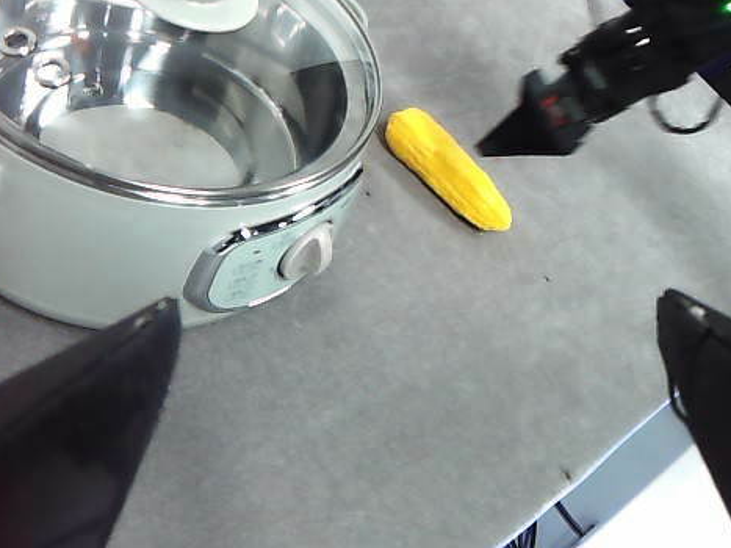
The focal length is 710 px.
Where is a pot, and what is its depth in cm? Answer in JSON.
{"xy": [127, 202], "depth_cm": 31.0}
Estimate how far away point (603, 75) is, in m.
0.528
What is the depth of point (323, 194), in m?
0.376
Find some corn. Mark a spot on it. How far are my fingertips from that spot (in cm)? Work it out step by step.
Where the fingertips would meet: at (419, 316), depth: about 13.3 cm
Corn: at (448, 166), depth: about 58.7 cm
Ahead = object depth - fingertip depth = 58.7 - 13.3 = 45.4 cm
Right of the fingertips: about 2.4 cm
Down from the fingertips: about -3.2 cm
Straight-line distance = sqrt(ahead^2 + right^2 + down^2) = sqrt(45.4^2 + 2.4^2 + (-3.2)^2) = 45.6 cm
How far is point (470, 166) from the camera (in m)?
0.591
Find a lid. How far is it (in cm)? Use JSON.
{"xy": [143, 49], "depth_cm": 47.1}
